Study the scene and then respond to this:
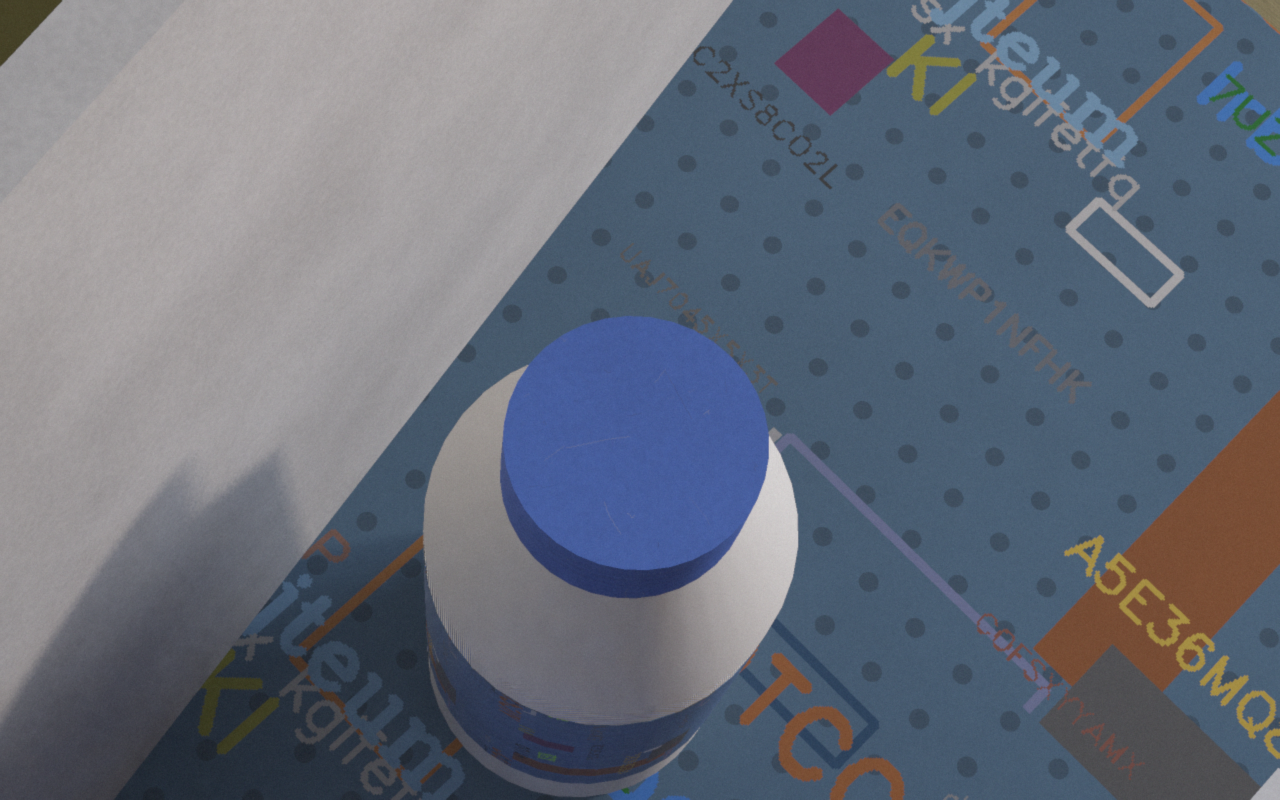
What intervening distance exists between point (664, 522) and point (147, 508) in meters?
0.065

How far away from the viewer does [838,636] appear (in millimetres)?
324

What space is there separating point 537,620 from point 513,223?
0.099 meters

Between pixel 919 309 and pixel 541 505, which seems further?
pixel 919 309

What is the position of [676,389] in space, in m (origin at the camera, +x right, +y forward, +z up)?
(0.004, 0.218, 0.001)

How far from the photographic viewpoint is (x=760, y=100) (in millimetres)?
357

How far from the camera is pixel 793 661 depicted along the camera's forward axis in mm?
322

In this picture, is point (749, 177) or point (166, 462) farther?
point (749, 177)

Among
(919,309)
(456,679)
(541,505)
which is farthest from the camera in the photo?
(919,309)

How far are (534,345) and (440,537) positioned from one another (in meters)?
0.099

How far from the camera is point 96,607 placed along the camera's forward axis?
0.780ft

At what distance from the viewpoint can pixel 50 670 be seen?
0.236 meters

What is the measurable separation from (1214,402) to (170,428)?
19.9 cm

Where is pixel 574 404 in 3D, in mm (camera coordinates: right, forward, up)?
(-7, 216, -1)

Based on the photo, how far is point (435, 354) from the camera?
1.046 ft

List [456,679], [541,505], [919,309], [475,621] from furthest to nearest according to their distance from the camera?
[919,309] > [456,679] > [475,621] > [541,505]

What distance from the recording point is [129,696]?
0.276m

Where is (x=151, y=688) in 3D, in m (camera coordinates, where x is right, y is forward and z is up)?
(-0.072, 0.284, -0.043)

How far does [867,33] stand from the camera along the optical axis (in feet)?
1.193

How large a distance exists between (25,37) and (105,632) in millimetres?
79

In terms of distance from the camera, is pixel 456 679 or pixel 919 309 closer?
pixel 456 679

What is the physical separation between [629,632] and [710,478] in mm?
25

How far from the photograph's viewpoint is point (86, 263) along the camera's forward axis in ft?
0.574
